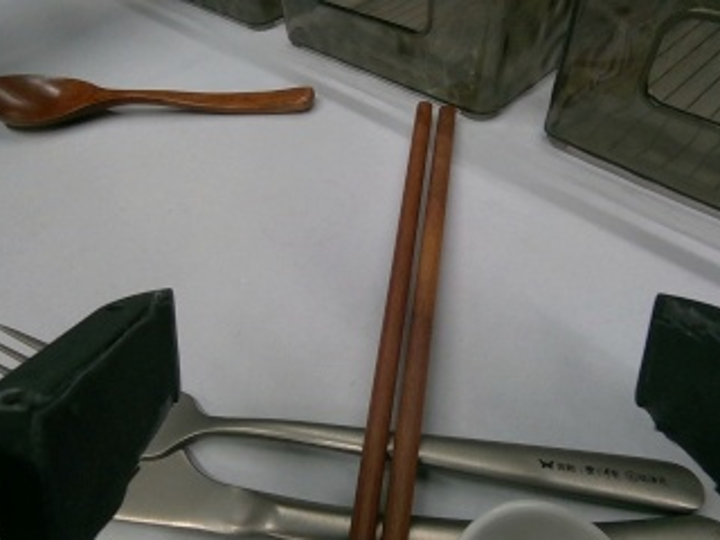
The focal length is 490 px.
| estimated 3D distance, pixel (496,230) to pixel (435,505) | 9.9 cm |
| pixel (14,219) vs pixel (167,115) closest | Pixel (14,219) |
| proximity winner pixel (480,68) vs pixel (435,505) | Pixel (435,505) |
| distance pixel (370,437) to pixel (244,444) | 3.6 cm |
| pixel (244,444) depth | 13.6 cm |
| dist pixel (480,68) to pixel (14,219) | 21.3 cm |
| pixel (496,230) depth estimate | 18.1 cm |
